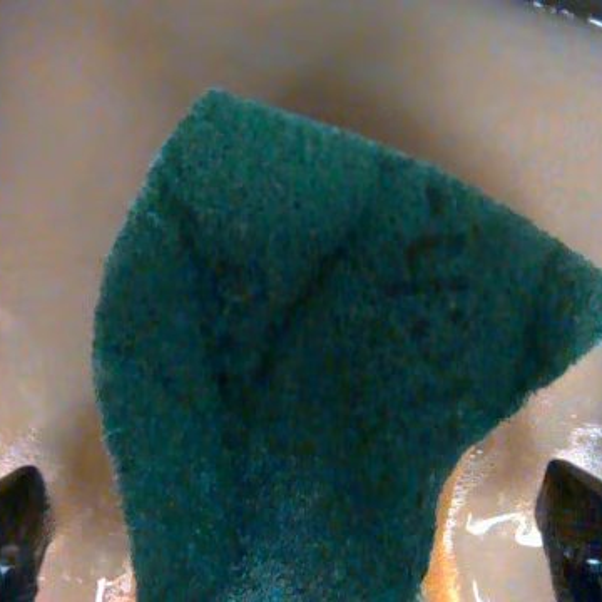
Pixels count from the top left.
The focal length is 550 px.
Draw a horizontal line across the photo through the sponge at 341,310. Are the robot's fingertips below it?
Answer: Yes.
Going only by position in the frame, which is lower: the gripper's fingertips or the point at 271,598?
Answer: The point at 271,598 is lower in the frame.
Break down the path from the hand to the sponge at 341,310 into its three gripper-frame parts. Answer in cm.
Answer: The arm brings its fingertips to the sponge at 341,310 by translating the gripper 0.8 centimetres to the right, 3.4 centimetres up and 0.5 centimetres forward.
